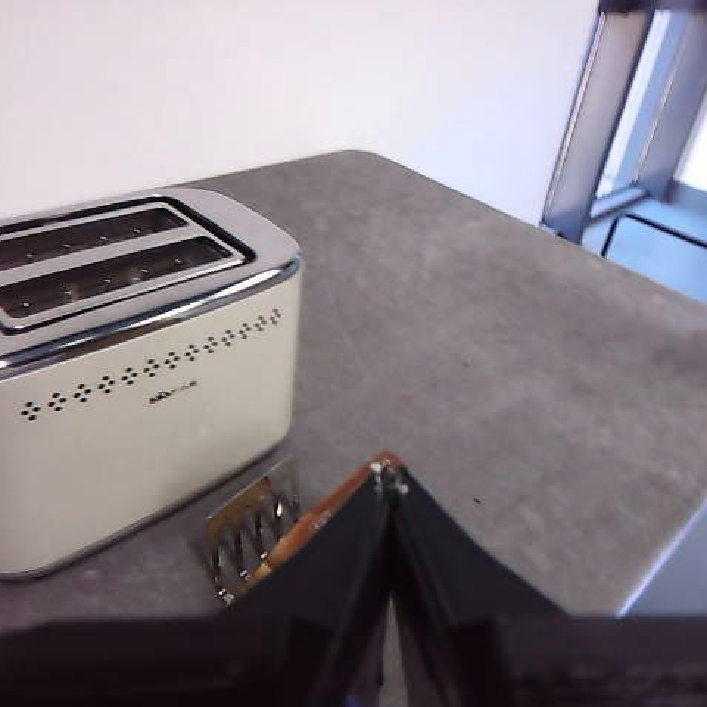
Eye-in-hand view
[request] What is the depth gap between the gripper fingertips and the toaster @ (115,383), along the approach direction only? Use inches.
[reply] It's 9.1 in.
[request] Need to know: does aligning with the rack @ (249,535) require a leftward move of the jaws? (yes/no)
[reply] Yes.
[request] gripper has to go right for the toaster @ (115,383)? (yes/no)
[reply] No.
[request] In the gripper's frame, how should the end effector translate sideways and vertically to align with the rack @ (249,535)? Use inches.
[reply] Move 4.0 in left and 8.6 in down.
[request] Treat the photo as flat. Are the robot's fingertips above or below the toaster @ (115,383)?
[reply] The robot's fingertips appear below the toaster @ (115,383) in the photo.
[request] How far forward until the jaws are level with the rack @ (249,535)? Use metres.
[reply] About 0.290 m, forward only.
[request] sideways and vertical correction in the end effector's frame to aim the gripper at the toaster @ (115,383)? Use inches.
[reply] Move 6.0 in left and 3.0 in down.
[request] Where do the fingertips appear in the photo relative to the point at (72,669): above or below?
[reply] In the photo, the fingertips are above the point at (72,669).
